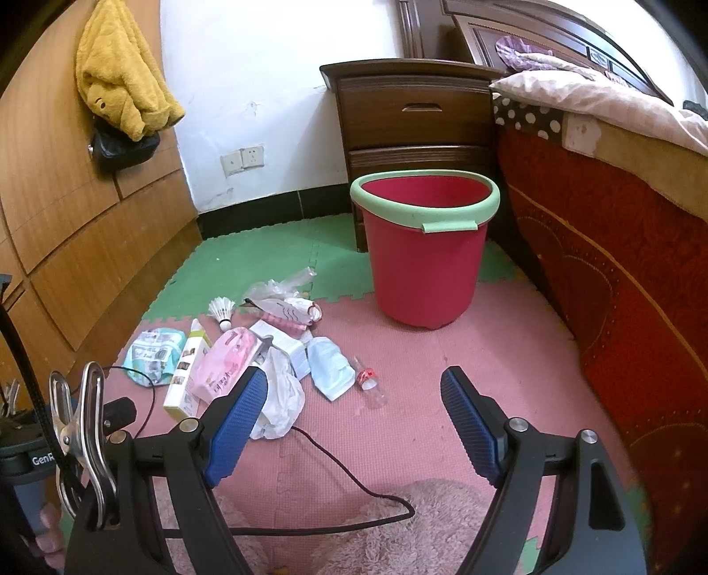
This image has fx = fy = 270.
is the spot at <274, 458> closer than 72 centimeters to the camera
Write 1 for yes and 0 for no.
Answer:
1
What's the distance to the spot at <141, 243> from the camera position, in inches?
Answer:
~25.8 inches.
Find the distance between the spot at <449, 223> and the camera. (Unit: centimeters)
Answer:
~33.2 centimeters.
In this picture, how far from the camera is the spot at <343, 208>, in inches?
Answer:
~41.7 inches.
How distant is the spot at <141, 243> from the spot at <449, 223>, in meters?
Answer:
~0.867 meters.
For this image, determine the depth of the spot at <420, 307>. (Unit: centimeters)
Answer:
~46.2 centimeters.
